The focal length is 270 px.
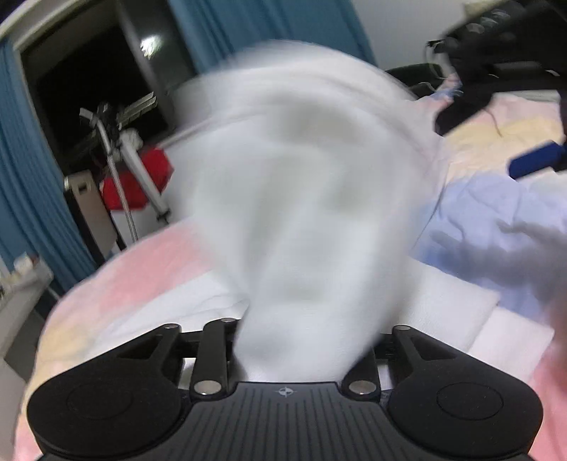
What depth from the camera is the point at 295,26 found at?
4.646ft

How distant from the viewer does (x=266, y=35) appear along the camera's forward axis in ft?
4.54

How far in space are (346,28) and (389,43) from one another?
388 millimetres

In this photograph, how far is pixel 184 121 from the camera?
1.58 meters

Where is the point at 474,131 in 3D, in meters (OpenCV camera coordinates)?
(0.385, -0.234, 0.400)

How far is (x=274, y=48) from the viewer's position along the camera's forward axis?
1.45 m

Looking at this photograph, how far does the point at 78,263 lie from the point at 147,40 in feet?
5.37

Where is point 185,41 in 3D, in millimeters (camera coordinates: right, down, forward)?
(-627, -1261, 1177)

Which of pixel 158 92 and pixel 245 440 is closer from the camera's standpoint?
pixel 245 440

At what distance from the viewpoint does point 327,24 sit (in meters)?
1.49

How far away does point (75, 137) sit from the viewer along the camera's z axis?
1.47 metres

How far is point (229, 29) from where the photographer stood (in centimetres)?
127.4

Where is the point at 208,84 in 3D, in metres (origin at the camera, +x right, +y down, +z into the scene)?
(-0.488, -1.004, 1.370)

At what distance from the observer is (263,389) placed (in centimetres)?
6.1

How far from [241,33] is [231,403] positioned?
1943mm

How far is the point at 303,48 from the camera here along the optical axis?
4.968 feet

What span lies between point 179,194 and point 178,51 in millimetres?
1060

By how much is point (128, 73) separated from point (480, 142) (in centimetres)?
204.8

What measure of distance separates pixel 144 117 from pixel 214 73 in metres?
0.60
